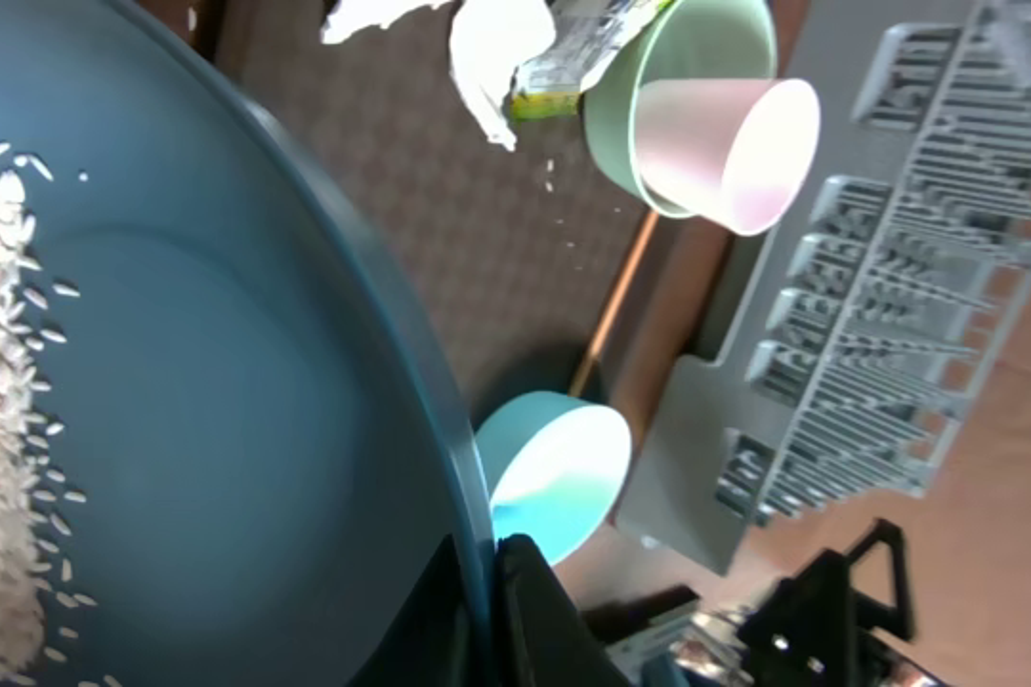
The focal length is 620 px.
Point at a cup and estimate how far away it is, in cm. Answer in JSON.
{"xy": [728, 130], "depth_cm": 28.1}
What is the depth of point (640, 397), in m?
0.48
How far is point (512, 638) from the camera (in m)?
0.06
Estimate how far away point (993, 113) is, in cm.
56.7
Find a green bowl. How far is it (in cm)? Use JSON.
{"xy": [707, 41], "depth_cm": 34.6}
